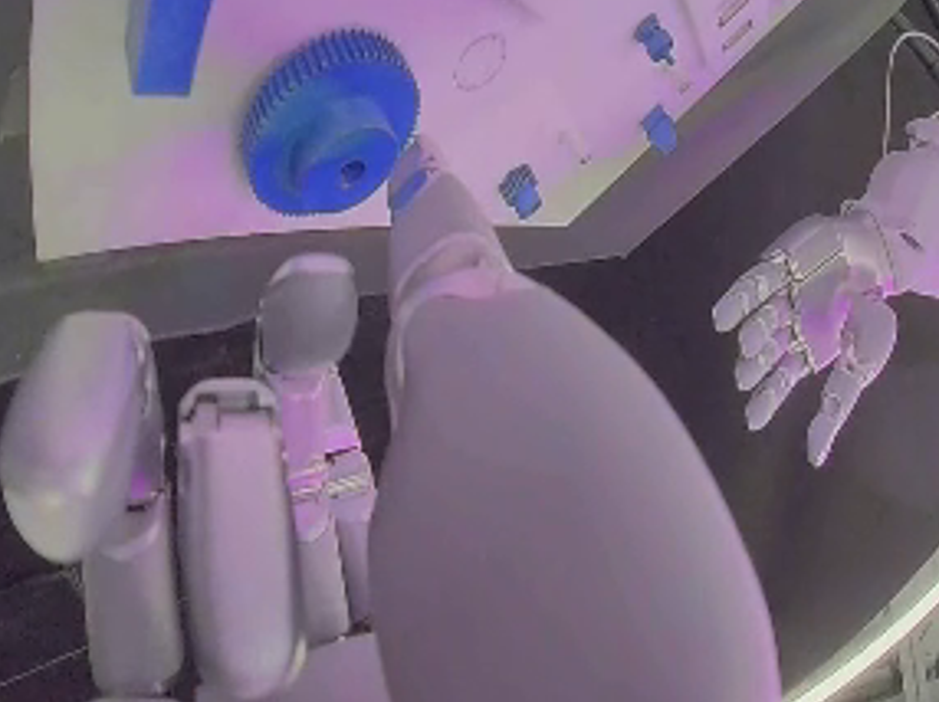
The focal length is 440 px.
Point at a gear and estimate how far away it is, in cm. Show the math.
Location: (333, 123)
Edges: (271, 209), (384, 40)
Apparent size = sqrt((384 - 271)^2 + (209 - 40)^2) = 203 px
Actual size: about 5.7 cm
Distance = focal length * actual size / apparent size = 440 * 5.7 / 203 = 12.4 cm
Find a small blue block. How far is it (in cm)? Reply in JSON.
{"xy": [169, 4], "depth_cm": 6.1}
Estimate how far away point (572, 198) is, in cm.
34.7
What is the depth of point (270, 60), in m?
0.111
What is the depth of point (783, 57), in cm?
30.0
